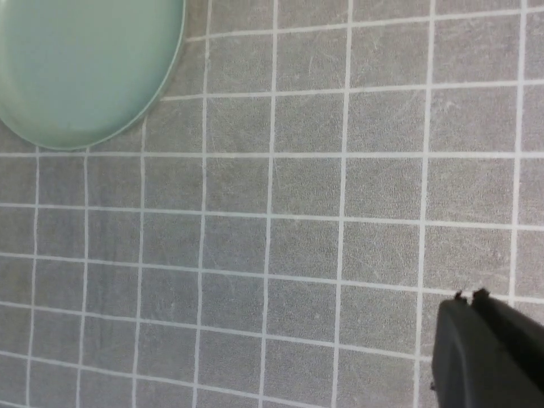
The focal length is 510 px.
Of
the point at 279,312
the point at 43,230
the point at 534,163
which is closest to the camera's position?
the point at 534,163

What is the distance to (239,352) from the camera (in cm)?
35.7

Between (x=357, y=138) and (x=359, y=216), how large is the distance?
5.0 centimetres

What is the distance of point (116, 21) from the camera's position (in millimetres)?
388

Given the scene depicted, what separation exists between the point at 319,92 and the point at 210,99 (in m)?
0.080

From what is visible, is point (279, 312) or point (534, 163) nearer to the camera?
point (534, 163)

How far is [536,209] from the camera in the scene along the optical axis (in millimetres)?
294

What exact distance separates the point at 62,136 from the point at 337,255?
0.748 ft

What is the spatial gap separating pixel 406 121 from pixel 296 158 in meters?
0.075

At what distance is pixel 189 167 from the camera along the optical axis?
374mm

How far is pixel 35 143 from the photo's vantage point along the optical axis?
1.292 ft

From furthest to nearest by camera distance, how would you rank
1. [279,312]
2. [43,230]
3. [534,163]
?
1. [43,230]
2. [279,312]
3. [534,163]

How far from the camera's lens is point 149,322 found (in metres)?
0.381

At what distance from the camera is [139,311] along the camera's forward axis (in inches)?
15.09

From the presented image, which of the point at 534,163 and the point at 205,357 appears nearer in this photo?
the point at 534,163

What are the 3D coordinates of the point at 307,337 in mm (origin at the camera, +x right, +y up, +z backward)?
(24, -89, -340)

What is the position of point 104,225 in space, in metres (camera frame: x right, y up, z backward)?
(-0.129, -0.016, -0.395)

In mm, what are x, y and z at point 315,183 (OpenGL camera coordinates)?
(29, 14, -341)

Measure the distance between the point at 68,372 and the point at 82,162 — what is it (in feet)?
0.542

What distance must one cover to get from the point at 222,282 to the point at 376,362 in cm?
11.6

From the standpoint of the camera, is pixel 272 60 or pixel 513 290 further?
pixel 272 60

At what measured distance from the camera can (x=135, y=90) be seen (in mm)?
381

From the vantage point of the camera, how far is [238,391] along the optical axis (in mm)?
357
